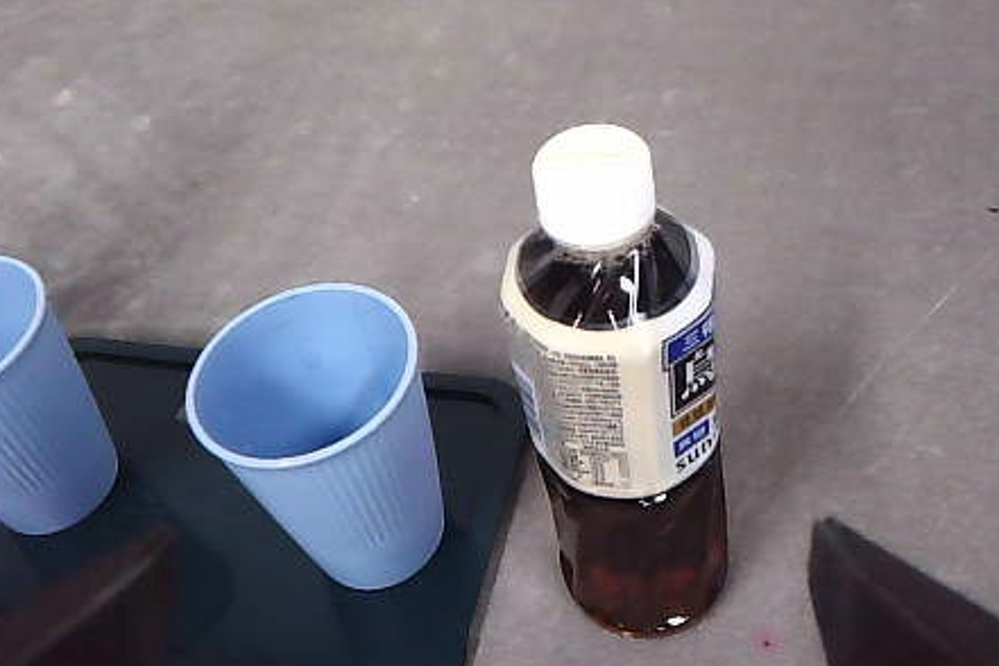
The sideways correction needed to align the end effector with the bottle @ column 608, row 286 is 2.9 centimeters right.
Of the label @ column 619, row 404 and the dark tray @ column 272, row 633, the one closer to the gripper's fingertips is the label.
The gripper's remaining advance to be level with the bottle @ column 608, row 286 is 14.5 centimeters.
